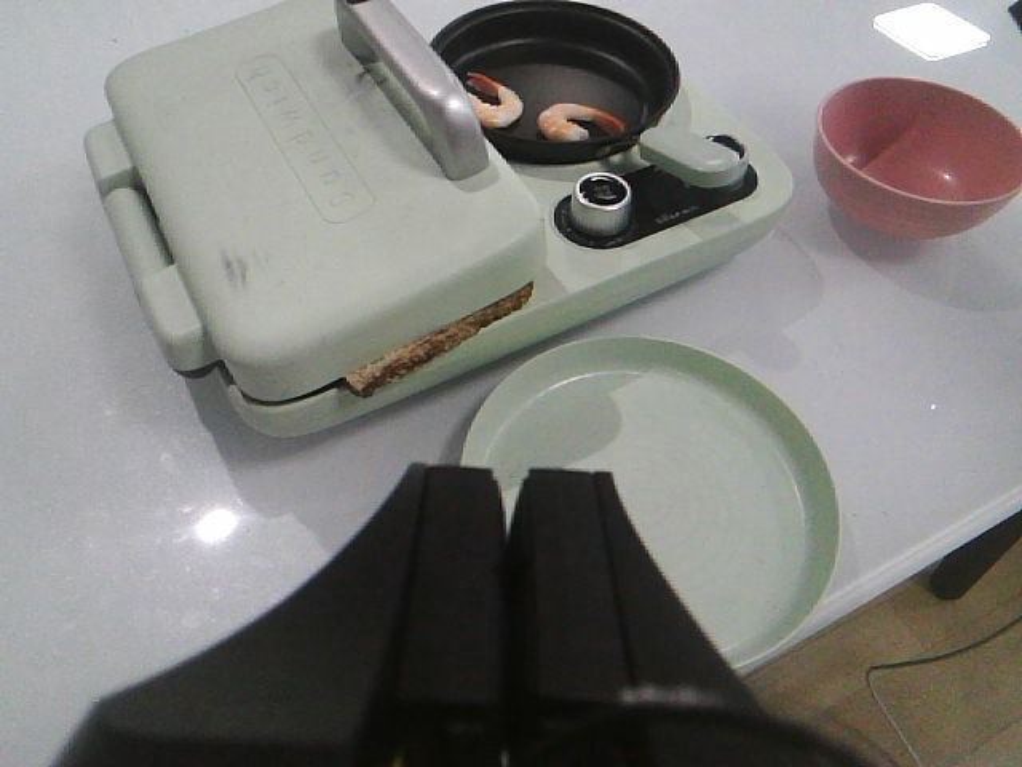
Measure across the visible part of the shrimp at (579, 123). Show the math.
Actual size ≈ 5.6 cm
Edge pixels: (537, 123), (623, 123)
Size in the image = 623 − 537 = 86 px
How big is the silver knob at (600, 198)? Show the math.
Actual size ≈ 3.6 cm
Edge pixels: (600, 173), (600, 235)
Size in the image = 235 − 173 = 62 px
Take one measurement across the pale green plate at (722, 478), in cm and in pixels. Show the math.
Actual size ≈ 18.2 cm
Edge pixels: (521, 366), (827, 580)
Size in the image = √((827 − 521)² + (580 − 366)²) = 373 px
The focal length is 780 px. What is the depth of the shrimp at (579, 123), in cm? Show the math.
Distance from the camera = focal length × actual size / size in the image = 780 × 5.6 / 86 = 50.8 cm
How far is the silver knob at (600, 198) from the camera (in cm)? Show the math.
Distance from the camera = focal length × actual size / size in the image = 780 × 3.6 / 62 = 45.3 cm
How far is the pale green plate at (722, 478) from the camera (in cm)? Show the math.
Distance from the camera = focal length × actual size / size in the image = 780 × 18.2 / 373 = 38.1 cm
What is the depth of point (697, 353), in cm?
43.7
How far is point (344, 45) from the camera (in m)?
0.447
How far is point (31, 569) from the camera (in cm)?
37.2
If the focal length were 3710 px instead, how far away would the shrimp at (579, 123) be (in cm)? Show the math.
Distance from the camera = focal length × actual size / size in the image = 3710 × 5.6 / 86 = 241.6 cm
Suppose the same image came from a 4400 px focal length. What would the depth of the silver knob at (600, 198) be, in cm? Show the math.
Distance from the camera = focal length × actual size / size in the image = 4400 × 3.6 / 62 = 255.5 cm
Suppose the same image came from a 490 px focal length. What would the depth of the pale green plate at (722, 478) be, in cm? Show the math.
Distance from the camera = focal length × actual size / size in the image = 490 × 18.2 / 373 = 23.9 cm
